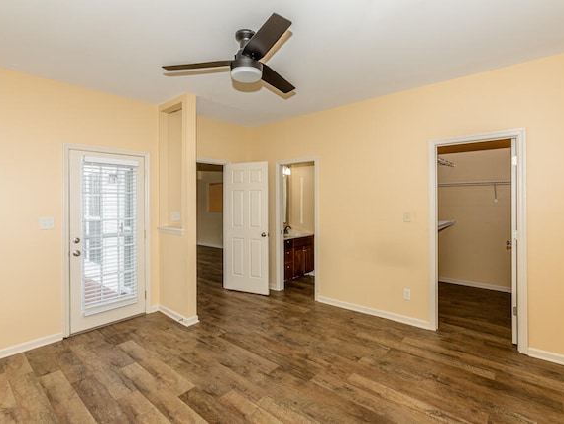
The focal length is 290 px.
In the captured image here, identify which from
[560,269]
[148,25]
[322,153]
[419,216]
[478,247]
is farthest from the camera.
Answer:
[478,247]

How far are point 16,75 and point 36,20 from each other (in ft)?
3.77

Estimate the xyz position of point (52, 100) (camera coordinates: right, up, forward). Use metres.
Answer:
(-2.48, 1.19, 3.08)

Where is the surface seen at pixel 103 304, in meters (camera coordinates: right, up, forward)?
(-2.15, -1.11, 3.45)

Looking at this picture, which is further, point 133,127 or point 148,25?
point 133,127

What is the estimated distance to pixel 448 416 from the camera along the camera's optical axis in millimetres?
2018

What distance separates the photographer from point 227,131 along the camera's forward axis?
489cm

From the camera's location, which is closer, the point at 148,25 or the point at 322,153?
the point at 148,25

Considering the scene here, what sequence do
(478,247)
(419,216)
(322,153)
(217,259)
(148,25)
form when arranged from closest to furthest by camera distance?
(148,25) < (419,216) < (322,153) < (478,247) < (217,259)

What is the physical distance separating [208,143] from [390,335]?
367 centimetres

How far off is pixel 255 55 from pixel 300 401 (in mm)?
2538

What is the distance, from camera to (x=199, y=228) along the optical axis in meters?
9.72

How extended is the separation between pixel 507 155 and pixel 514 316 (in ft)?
10.1

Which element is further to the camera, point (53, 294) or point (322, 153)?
point (322, 153)

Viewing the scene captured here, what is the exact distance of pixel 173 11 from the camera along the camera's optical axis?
2.02 m

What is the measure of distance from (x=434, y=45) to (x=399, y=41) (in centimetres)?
33

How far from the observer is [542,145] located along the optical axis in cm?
276

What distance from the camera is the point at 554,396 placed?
2.23m

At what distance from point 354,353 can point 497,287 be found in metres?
3.54

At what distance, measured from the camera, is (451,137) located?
321 cm

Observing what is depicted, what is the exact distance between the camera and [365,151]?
12.7 ft

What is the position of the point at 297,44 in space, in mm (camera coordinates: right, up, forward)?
(131, 1404, 2443)

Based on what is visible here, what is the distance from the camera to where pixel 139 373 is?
2.50 m
